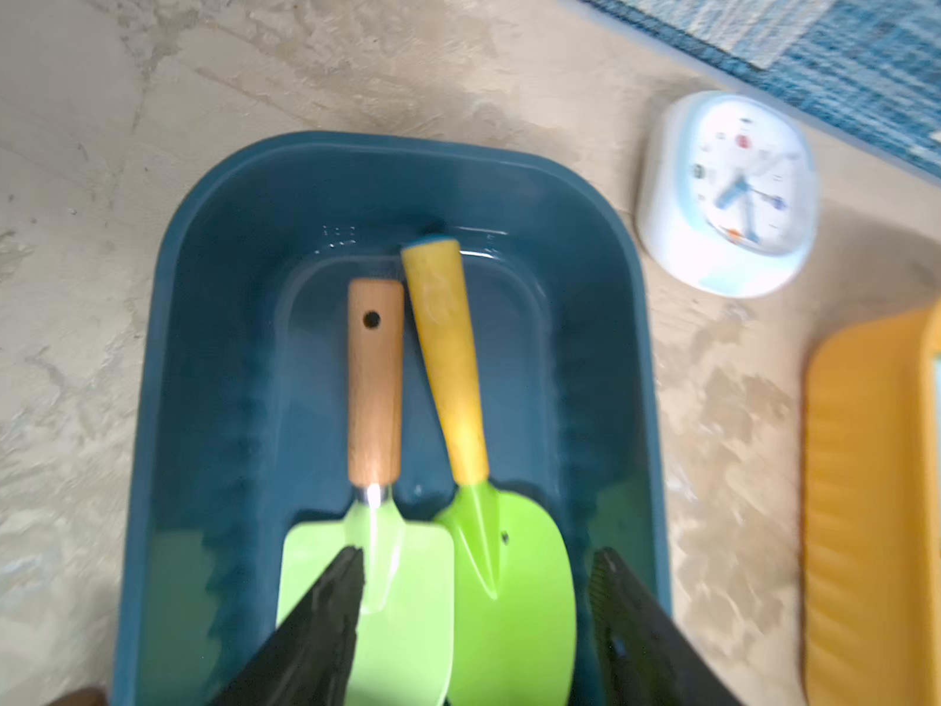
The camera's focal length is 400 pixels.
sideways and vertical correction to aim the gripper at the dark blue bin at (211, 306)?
9.4 cm left and 3.7 cm up
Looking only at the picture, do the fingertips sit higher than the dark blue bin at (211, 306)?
no
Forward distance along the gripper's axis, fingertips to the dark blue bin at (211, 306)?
6.5 cm
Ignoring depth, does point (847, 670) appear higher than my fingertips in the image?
no
